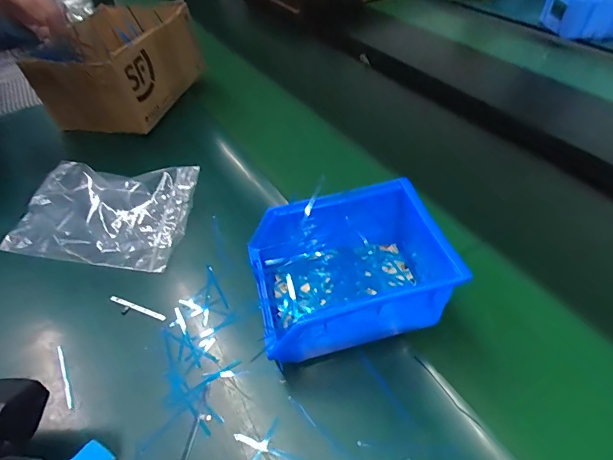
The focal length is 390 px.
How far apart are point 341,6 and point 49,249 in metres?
0.94

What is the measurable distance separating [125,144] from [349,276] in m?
0.47

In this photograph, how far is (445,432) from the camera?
25.2 centimetres

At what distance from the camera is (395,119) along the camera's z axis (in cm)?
69.4

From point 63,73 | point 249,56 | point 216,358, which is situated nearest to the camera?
point 216,358

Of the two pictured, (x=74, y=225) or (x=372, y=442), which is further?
(x=74, y=225)

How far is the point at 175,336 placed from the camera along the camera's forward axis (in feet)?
1.05

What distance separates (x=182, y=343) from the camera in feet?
1.03

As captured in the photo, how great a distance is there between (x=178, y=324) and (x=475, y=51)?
0.86 metres

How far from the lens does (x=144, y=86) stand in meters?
0.52

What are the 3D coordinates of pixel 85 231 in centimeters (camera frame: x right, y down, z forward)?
(-22.4, 0.2, 39.4)

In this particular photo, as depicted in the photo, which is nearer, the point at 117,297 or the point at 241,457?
the point at 241,457

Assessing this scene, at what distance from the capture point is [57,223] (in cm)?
41.4

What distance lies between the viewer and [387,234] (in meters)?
0.34

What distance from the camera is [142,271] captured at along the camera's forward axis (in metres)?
0.37

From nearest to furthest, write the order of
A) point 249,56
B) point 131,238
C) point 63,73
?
1. point 131,238
2. point 63,73
3. point 249,56

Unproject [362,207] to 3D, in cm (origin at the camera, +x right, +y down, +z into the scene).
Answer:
(4.7, -1.8, 32.3)

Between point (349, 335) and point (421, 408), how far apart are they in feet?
0.22

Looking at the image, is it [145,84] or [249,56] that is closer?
[145,84]

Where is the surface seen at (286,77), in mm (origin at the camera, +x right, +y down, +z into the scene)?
(-53, -409, 1036)

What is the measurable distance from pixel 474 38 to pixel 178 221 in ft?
2.63

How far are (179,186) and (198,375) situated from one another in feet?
0.67

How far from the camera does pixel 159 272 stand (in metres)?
0.37
